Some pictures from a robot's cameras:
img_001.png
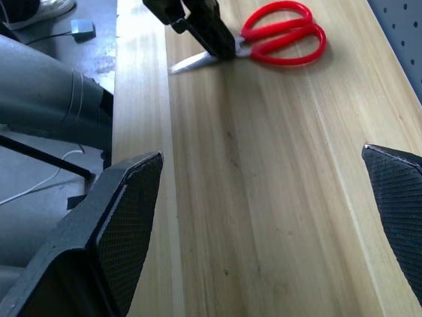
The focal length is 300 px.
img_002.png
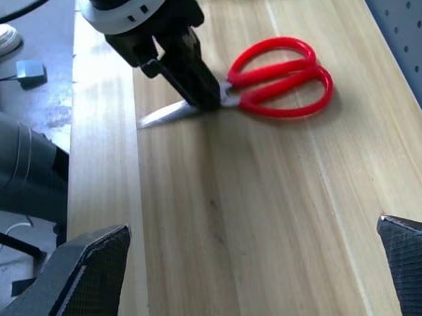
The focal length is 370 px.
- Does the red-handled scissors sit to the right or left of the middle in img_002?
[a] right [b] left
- [a] right
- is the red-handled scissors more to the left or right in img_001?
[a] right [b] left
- [a] right
